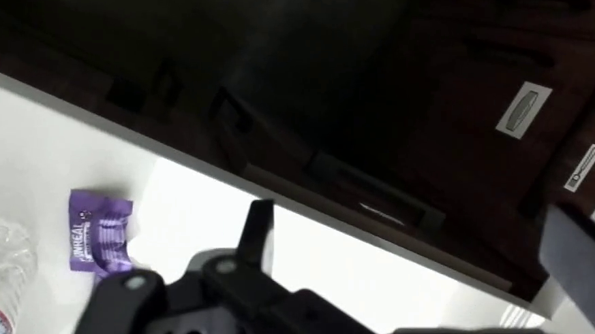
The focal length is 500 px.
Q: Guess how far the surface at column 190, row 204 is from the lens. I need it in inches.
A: approx. 17.0 in
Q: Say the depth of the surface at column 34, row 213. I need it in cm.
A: approx. 39.5 cm
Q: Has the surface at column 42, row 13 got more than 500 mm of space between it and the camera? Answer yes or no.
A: yes
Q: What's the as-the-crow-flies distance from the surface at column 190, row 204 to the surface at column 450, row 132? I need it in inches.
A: approx. 28.1 in
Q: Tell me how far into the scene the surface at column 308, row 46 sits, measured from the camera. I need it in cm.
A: approx. 136.8 cm
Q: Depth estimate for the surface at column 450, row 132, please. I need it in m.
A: approx. 1.009 m
